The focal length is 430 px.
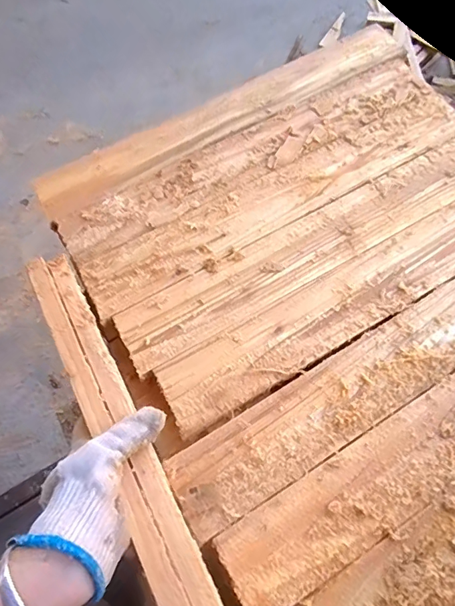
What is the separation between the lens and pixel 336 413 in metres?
0.393

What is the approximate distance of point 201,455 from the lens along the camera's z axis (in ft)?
1.254

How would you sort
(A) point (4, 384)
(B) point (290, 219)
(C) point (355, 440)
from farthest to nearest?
(A) point (4, 384), (B) point (290, 219), (C) point (355, 440)

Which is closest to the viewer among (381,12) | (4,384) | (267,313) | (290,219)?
(267,313)

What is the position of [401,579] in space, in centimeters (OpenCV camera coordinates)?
(13.6, 21.5, 33.8)

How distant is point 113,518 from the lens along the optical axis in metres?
0.318

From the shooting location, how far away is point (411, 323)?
430 mm

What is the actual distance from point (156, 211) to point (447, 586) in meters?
0.438

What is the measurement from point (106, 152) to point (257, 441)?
0.386m

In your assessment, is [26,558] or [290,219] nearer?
[26,558]

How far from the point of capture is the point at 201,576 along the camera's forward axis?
329 mm

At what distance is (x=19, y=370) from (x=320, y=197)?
59.73 inches

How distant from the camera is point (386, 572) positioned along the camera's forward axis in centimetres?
34.1

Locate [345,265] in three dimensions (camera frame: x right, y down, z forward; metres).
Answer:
(0.125, -0.040, 0.461)

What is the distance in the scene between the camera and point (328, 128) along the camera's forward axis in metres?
0.538

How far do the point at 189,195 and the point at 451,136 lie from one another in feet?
1.084

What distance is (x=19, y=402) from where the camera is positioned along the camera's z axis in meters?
1.628

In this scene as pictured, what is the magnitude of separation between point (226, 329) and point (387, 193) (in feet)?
0.811

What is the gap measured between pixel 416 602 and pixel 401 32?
2.658 metres

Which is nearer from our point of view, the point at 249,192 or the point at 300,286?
the point at 300,286

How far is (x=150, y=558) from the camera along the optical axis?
1.086 feet

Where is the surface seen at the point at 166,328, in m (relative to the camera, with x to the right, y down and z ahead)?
(-0.061, 0.025, 0.437)
